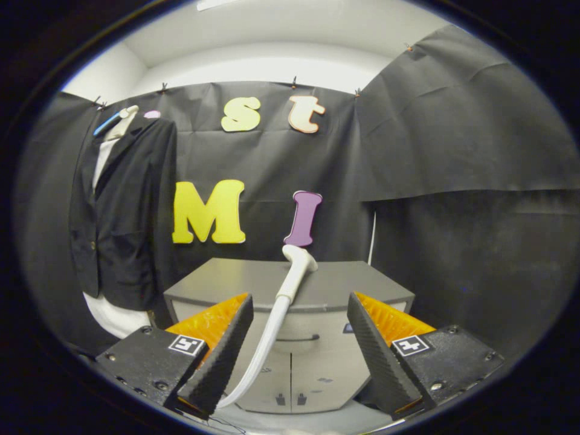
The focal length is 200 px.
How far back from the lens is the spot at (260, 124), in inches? 33.7in.
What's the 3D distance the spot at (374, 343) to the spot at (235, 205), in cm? 85.0cm.
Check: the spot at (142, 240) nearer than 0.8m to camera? Yes.
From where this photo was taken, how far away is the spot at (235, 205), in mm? 860mm.
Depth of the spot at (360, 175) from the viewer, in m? 0.861m.
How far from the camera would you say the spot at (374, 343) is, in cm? 7.2cm.
